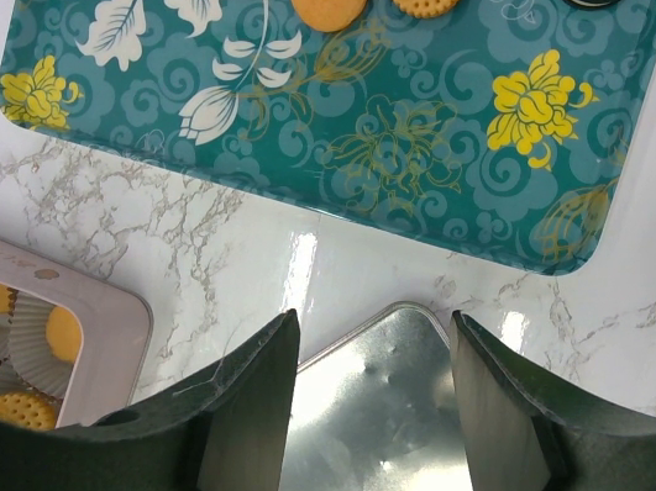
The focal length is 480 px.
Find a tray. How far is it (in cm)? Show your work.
Location: (470, 131)
Edge pixels: (9, 117), (636, 117)
Span in the image = 636 - 9 = 627 px
Physical span ≈ 37.2 cm
Depth = focal length · physical span / span in the image = 480 · 37.2 / 627 = 28.5 cm
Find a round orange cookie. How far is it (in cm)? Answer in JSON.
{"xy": [22, 408], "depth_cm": 28.4}
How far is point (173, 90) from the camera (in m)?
0.299
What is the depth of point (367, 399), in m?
0.285
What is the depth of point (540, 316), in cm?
26.9
